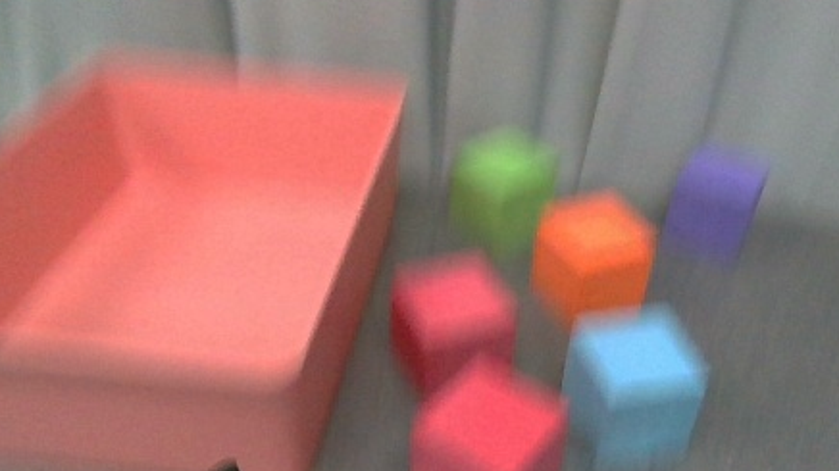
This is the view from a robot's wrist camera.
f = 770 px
Seen from the camera, the orange foam cube at [593, 262] lies at a depth of fifty-one centimetres.
The estimated width of the orange foam cube at [593, 262] is nine centimetres.
